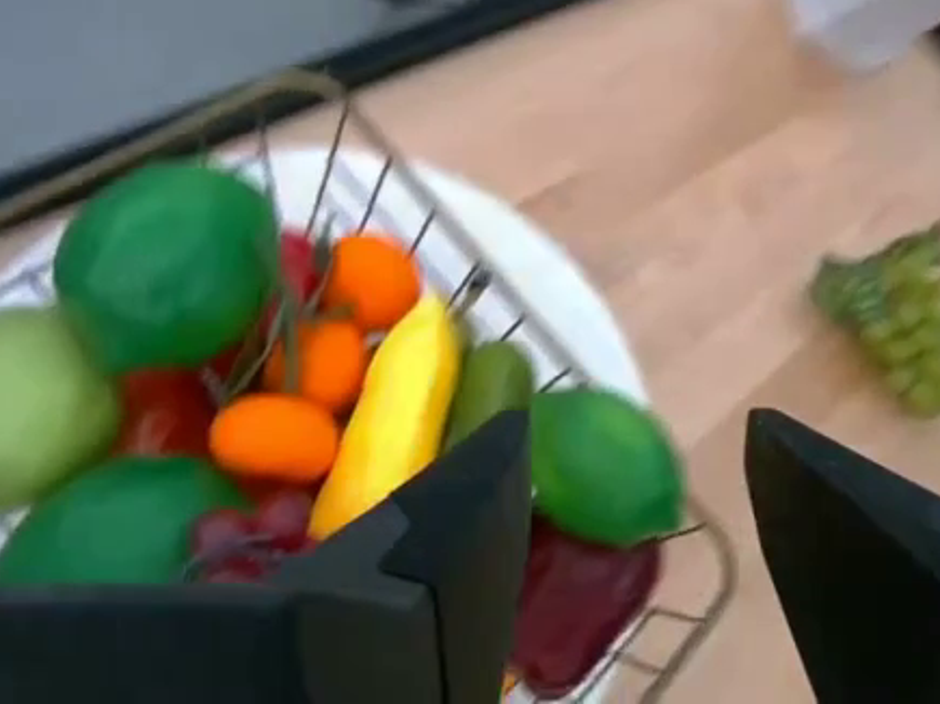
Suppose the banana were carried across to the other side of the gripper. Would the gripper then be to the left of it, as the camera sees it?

Yes.

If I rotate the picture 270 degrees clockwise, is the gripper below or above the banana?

Above.

